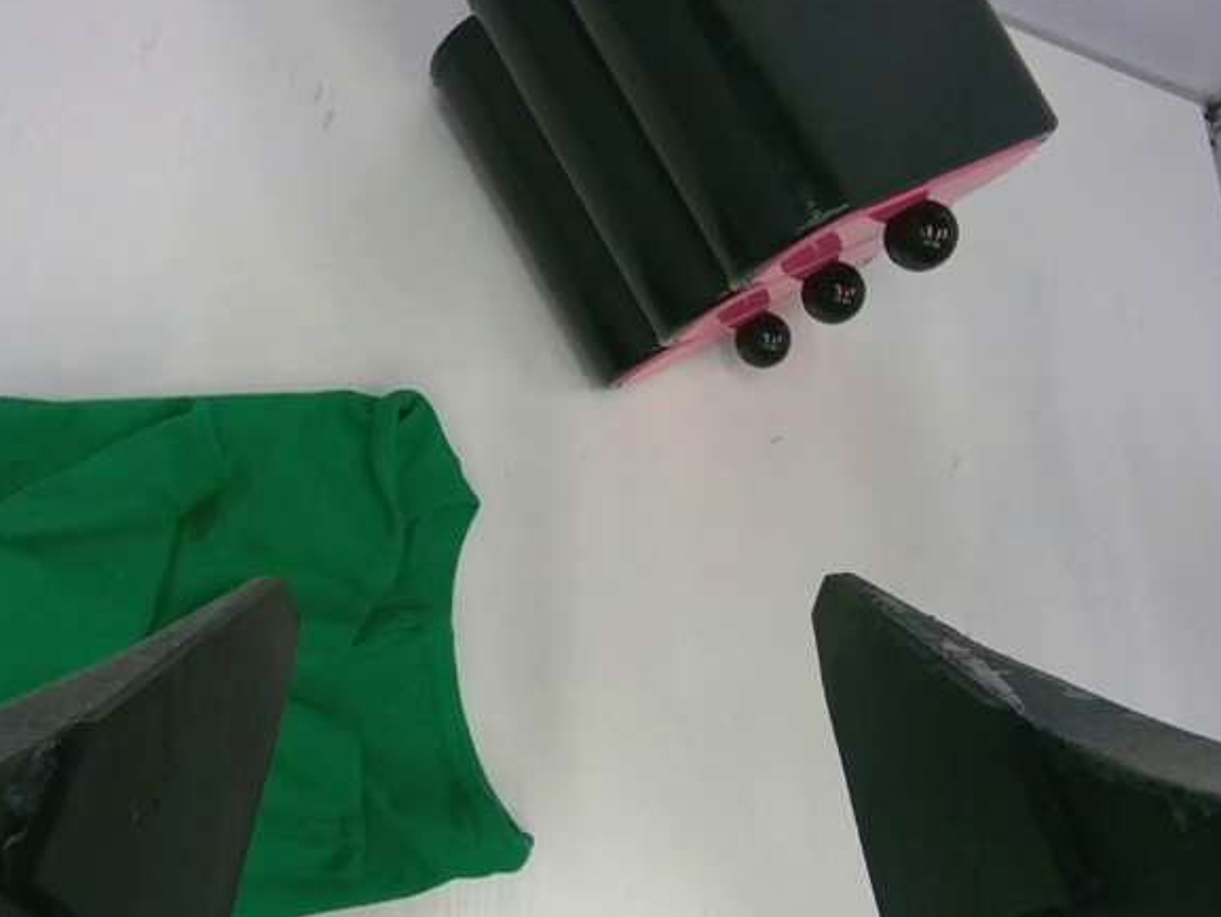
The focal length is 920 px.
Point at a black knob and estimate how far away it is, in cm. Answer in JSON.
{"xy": [922, 233], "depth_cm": 38.2}
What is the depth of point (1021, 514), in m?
0.587
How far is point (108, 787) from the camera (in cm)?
8.7
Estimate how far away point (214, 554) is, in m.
0.373
